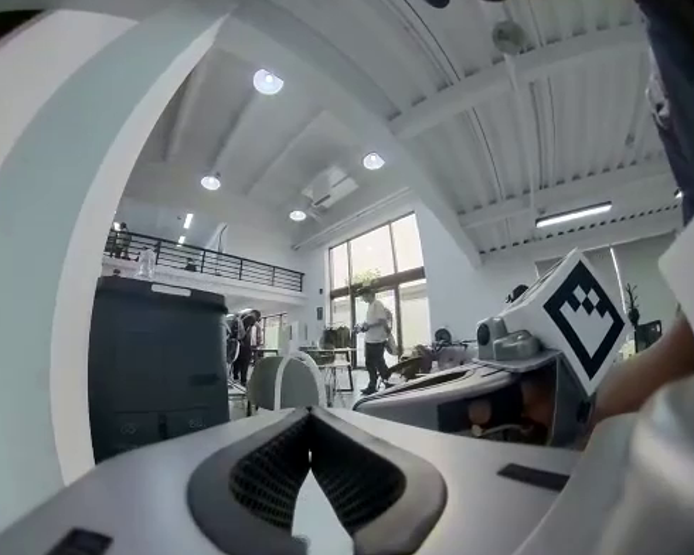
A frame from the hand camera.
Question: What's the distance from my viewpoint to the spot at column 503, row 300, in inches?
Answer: 154.3 in

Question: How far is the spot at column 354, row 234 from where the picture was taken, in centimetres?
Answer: 669.0 cm

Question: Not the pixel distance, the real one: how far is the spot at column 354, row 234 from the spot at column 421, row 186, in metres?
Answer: 4.613 m

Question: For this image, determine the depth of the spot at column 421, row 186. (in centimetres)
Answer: 212.4 cm

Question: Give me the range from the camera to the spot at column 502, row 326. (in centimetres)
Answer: 16.3 cm

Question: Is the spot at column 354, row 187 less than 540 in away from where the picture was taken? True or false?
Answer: true

